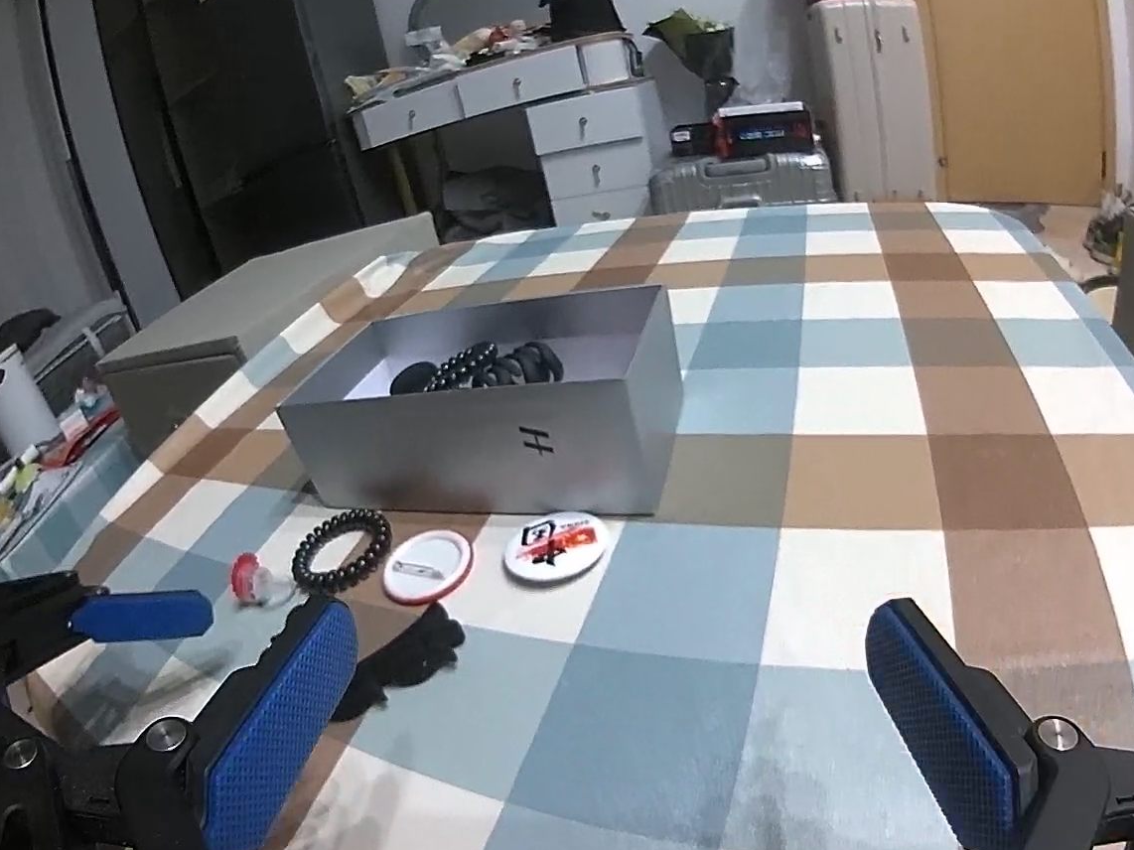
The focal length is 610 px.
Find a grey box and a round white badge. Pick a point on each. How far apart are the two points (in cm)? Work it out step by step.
Grey box: pixel (589, 439), depth ≈ 23.4 cm
Round white badge: pixel (556, 547), depth ≈ 23.5 cm
Gap across the image ≈ 4.4 cm
Depth gap = 23.5 − 23.4 = 0.1 cm
Total distance = √(gap across the image² + depth gap²) = √(4.4² + 0.1²) = 4.4 cm
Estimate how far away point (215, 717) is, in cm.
6.6
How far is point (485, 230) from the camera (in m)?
2.013
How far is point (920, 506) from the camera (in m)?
0.219
